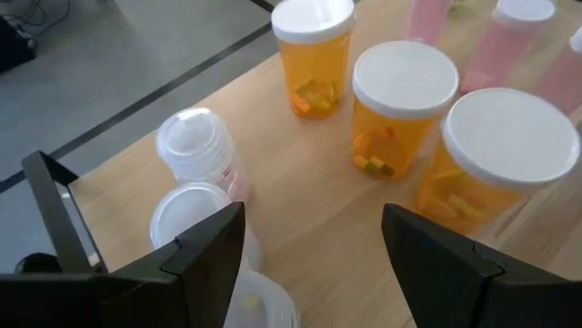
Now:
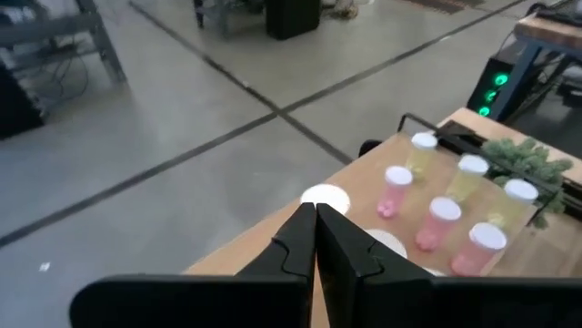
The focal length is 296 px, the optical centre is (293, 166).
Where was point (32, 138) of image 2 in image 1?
[27, 71]
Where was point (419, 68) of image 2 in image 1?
out of view
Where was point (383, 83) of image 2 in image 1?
out of view
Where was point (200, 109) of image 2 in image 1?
[196, 23]
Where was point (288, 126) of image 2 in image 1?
hidden
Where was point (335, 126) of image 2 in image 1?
hidden
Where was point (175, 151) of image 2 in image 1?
[176, 72]
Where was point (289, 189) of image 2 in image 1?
hidden
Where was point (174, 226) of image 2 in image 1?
hidden
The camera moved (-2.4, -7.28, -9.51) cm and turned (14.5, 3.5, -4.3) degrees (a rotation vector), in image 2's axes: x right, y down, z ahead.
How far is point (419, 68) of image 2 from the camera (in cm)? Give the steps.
Match in image 1: out of view, so can't triangulate
Depth by eye ≈ 269.9 cm
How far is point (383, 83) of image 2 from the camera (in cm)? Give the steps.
Match in image 1: out of view, so can't triangulate
Depth by eye ≈ 250.0 cm
